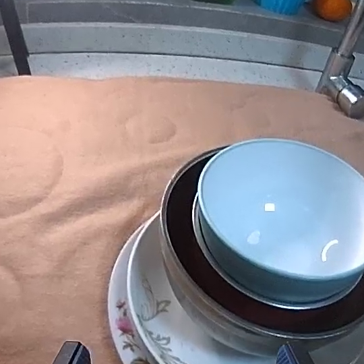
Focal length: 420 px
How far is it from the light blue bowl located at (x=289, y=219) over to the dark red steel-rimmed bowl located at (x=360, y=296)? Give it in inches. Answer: 2.4 inches
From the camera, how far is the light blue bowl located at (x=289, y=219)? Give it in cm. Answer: 23.3 centimetres
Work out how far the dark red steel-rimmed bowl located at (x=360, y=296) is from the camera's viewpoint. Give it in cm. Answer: 20.9 centimetres
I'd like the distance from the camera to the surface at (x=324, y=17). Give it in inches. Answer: 26.7 inches
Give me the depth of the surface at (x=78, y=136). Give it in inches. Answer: 16.4 inches
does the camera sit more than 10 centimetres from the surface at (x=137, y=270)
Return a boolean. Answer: true
